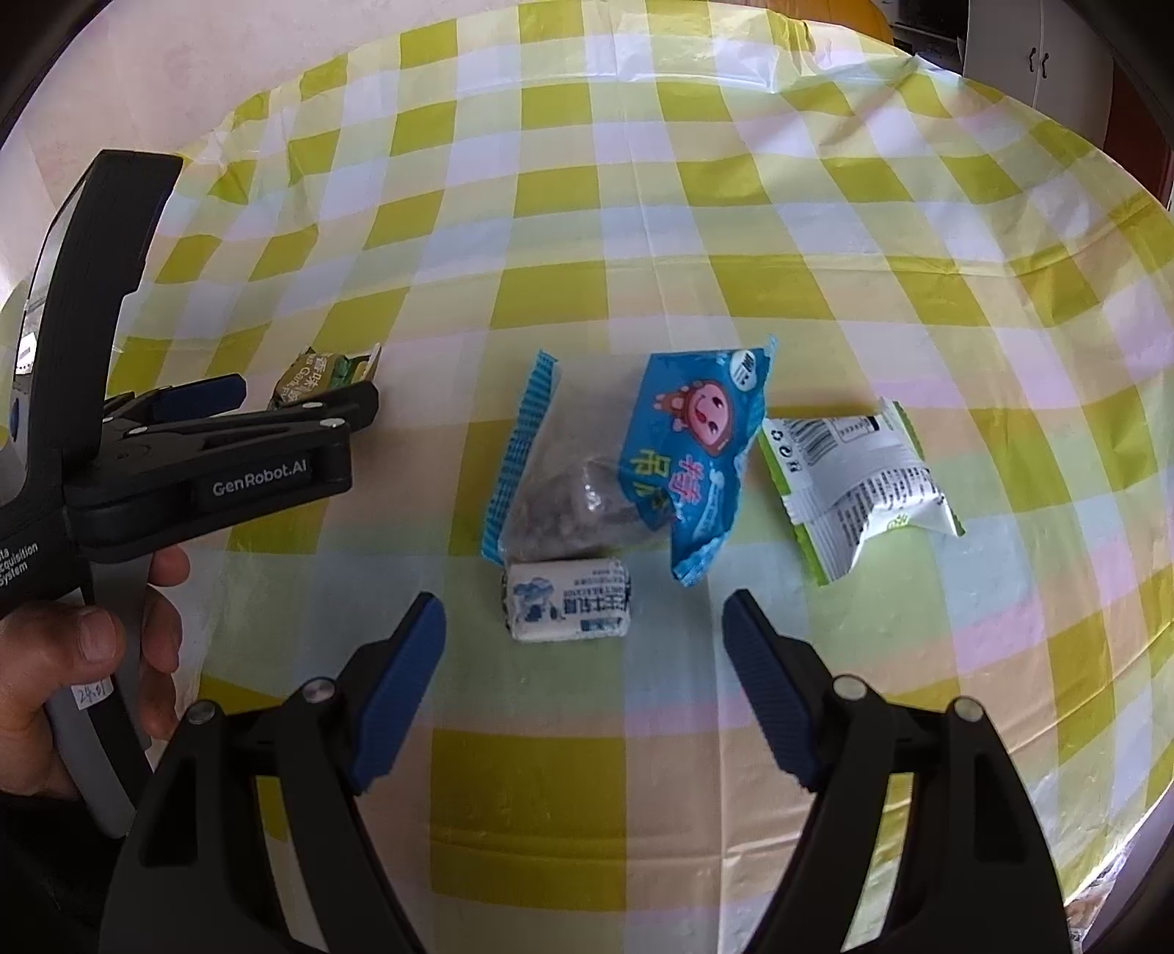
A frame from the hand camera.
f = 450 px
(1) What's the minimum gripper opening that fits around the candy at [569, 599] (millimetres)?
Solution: about 22 mm
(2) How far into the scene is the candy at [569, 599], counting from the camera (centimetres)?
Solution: about 12 cm
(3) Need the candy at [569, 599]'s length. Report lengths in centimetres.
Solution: about 3 cm
